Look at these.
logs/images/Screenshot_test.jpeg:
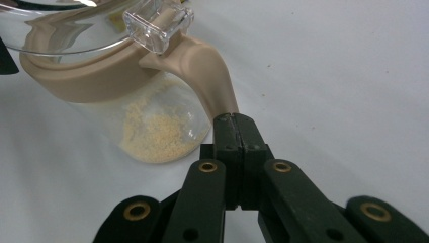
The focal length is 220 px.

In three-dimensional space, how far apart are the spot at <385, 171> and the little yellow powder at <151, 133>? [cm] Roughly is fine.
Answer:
roughly 16 centimeters
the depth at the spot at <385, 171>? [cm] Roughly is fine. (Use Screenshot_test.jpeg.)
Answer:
Somewhere near 13 centimeters.
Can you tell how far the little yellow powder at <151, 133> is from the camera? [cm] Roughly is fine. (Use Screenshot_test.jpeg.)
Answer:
I'd say 17 centimeters.
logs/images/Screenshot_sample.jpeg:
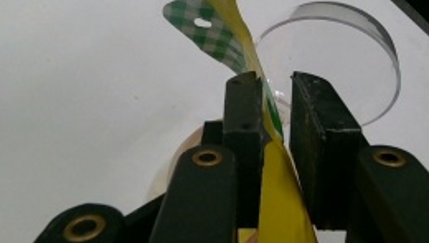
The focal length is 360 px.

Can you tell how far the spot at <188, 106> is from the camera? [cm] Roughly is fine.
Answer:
32 centimeters, roughly.
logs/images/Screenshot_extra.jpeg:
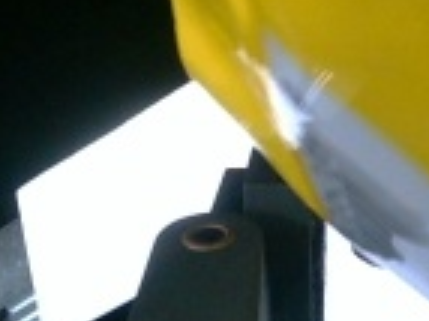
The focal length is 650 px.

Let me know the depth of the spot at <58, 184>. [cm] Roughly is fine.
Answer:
Roughly 37 centimeters from the viewpoint.
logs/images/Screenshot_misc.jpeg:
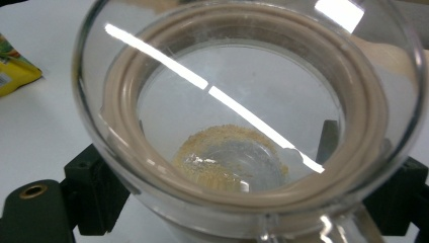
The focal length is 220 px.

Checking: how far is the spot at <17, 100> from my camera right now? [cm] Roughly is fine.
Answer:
I'd say 23 centimeters.
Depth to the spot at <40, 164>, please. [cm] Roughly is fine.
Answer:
17 centimeters.
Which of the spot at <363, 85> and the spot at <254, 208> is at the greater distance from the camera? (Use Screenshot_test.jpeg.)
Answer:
My answer is the spot at <363, 85>.
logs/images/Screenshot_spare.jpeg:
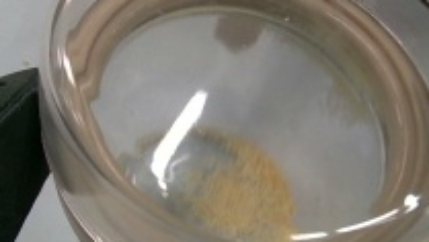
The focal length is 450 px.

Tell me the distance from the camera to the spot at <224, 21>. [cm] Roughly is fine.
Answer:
Roughly 10 centimeters.
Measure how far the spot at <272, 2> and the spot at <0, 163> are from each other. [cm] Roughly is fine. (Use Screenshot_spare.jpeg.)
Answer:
About 6 centimeters, straight-line.
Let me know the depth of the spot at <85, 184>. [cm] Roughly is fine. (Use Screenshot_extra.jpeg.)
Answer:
It's about 36 centimeters away.
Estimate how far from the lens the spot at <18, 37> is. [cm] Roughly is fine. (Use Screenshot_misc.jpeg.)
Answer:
It's roughly 32 centimeters from the lens.
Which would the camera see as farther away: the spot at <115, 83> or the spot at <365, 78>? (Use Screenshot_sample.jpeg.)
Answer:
Looks like the spot at <115, 83>.
